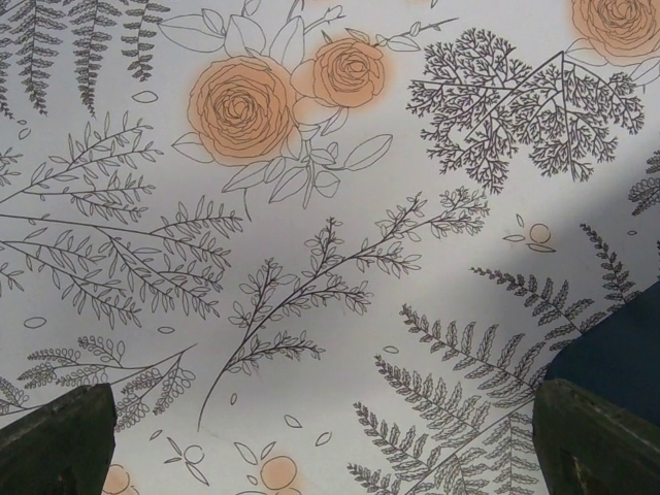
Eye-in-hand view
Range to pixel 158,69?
Approx. 16 centimeters.
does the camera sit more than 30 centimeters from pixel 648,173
No.
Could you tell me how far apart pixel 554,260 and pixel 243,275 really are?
Approx. 11 centimeters.
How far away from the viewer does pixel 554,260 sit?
Approx. 16 centimeters.
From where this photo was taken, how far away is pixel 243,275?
Approx. 16 centimeters.
